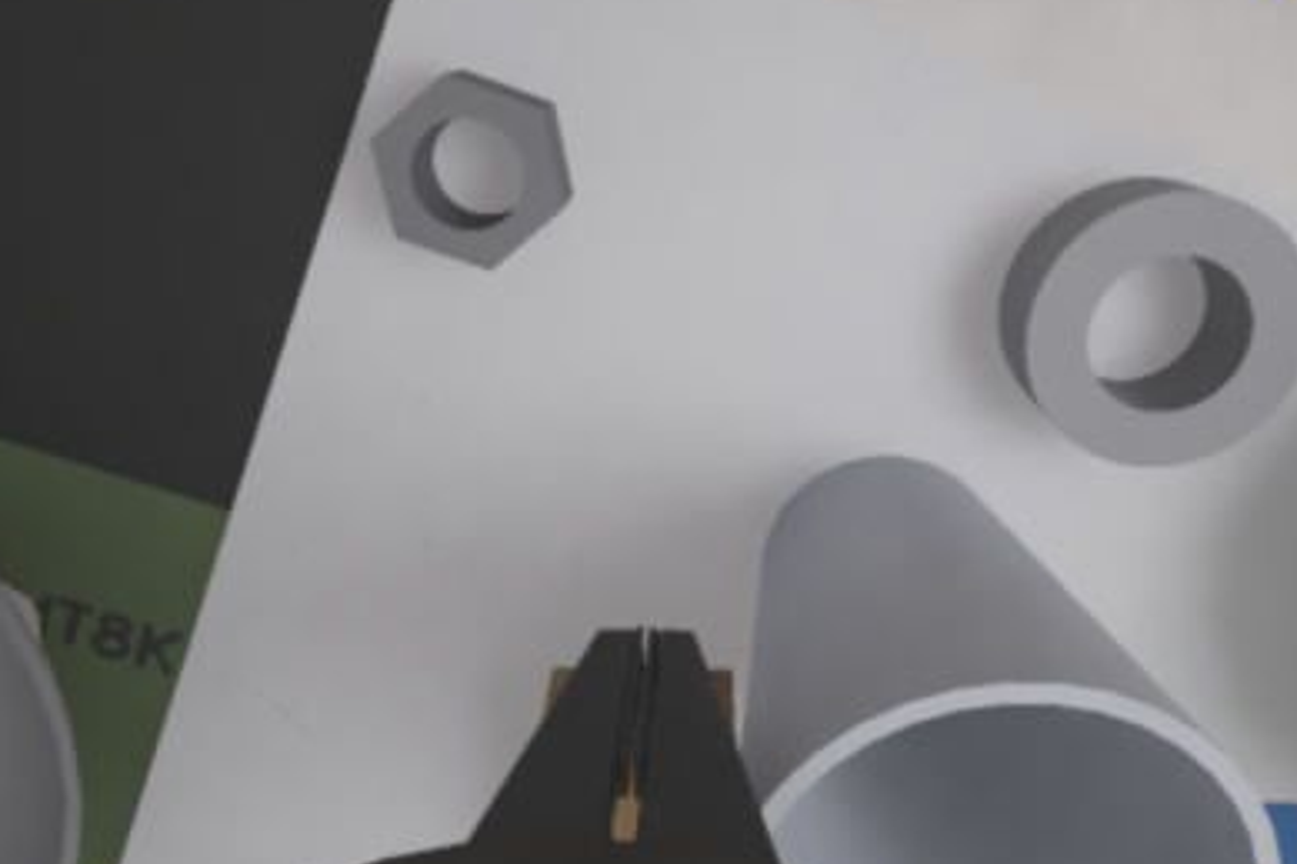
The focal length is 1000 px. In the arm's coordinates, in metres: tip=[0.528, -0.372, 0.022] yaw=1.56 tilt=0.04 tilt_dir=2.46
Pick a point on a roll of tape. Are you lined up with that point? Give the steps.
Roll of tape: at (1215, 365)
Where the gripper would land: (661, 462)
Offset right in the picture ≈ 0.112 m
Offset up in the picture ≈ 0.028 m
Picture right, in the arm's axes = (cos(yaw), sin(yaw)) = (cos(1.56), sin(1.56)) = (0.011, 1.000)
Picture up, in the arm's axes = (-sin(yaw), cos(yaw)) = (-1.000, 0.011)
Move = offset right × picture right + offset up × picture up = 0.112 × (0.011, 1.000) + 0.028 × (-1.000, 0.011) = (-0.027, 0.112) m
Target = tip + move = (0.528, -0.372) + (-0.027, 0.112) = (0.501, -0.260) m
Distance to move = √((-0.027)² + 0.112²) = 0.115 m
Lined up (within 0.02 m)? 0.115 ≥ 0.02, so no
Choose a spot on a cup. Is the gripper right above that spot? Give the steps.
Cup: at (995, 785)
Where the gripper would land: (661, 462)
Offset right in the picture ≈ 0.066 m
Offset up in the picture ≈ -0.048 m
Picture right, in the arm's axes = (cos(yaw), sin(yaw)) = (cos(1.56), sin(1.56)) = (0.011, 1.000)
Picture up, in the arm's axes = (-sin(yaw), cos(yaw)) = (-1.000, 0.011)
Move = offset right × picture right + offset up × picture up = 0.066 × (0.011, 1.000) + (-0.048) × (-1.000, 0.011) = (0.049, 0.065) m
Target = tip + move = (0.528, -0.372) + (0.049, 0.065) = (0.577, -0.307) m
Distance to move = √(0.049² + 0.065²) = 0.081 m
Lined up (within 0.02 m)? 0.081 ≥ 0.02, so no
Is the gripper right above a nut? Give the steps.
Nut: at (431, 201)
Where the gripper would land: (661, 462)
Offset right in the picture ≈ -0.044 m
Offset up in the picture ≈ 0.059 m
Picture right, in the arm's axes = (cos(yaw), sin(yaw)) = (cos(1.56), sin(1.56)) = (0.011, 1.000)
Picture up, in the arm's axes = (-sin(yaw), cos(yaw)) = (-1.000, 0.011)
Move = offset right × picture right + offset up × picture up = -0.044 × (0.011, 1.000) + 0.059 × (-1.000, 0.011) = (-0.059, -0.043) m
Target = tip + move = (0.528, -0.372) + (-0.059, -0.043) = (0.469, -0.415) m
Distance to move = √((-0.059)² + (-0.043)²) = 0.073 m
Lined up (within 0.02 m)? 0.073 ≥ 0.02, so no
